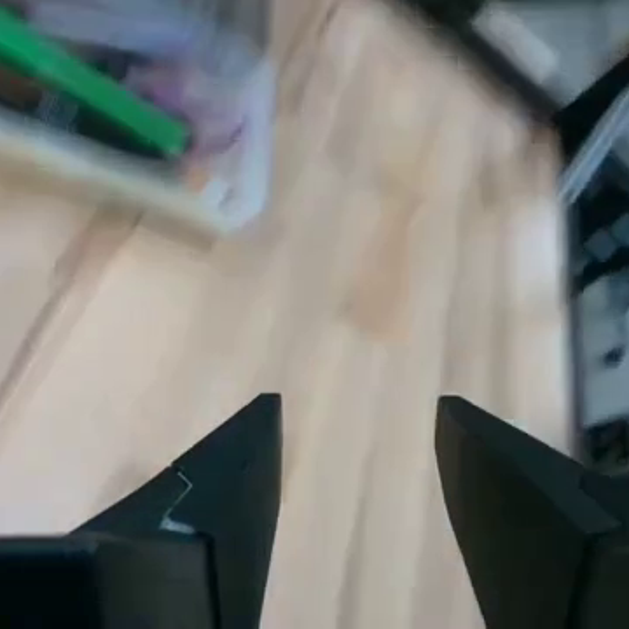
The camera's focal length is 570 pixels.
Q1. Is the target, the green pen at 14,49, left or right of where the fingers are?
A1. left

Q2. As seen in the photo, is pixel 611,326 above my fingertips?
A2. yes

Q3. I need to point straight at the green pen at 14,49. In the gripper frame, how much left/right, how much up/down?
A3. left 0.153 m and up 0.086 m

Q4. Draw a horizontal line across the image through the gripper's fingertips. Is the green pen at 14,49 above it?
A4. yes

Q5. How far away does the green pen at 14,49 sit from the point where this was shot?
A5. ~0.271 m

